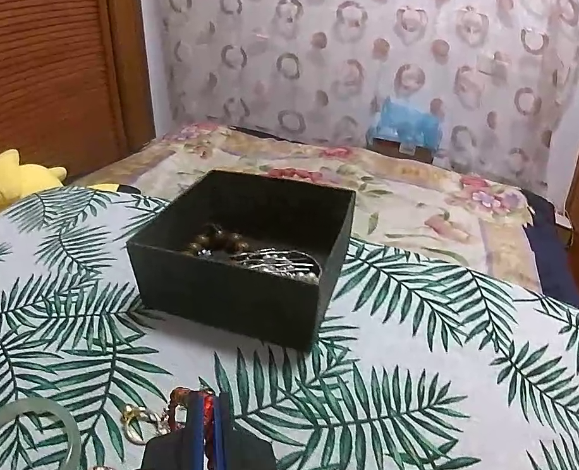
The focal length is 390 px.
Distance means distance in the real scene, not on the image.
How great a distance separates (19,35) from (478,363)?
49.16 inches

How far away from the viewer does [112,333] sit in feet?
0.793

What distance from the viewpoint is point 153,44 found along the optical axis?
2.113m

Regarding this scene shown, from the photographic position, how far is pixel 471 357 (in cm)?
24.1

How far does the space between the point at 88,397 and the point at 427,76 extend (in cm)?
206.9

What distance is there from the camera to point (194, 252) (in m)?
0.306

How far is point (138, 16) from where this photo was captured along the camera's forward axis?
77.40 inches

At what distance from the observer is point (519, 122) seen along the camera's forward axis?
1712mm

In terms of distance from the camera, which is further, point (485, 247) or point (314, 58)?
point (314, 58)

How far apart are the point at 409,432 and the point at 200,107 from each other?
2.342 metres

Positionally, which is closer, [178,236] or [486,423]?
[486,423]

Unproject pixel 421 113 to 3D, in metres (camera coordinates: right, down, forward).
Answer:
(0.710, -0.653, 1.907)

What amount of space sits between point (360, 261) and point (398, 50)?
186.3 centimetres

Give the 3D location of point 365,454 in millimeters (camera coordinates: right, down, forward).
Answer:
(45, 111, 179)

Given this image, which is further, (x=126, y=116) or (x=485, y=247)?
(x=126, y=116)

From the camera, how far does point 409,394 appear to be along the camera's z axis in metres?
0.214

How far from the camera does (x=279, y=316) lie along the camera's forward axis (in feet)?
0.746
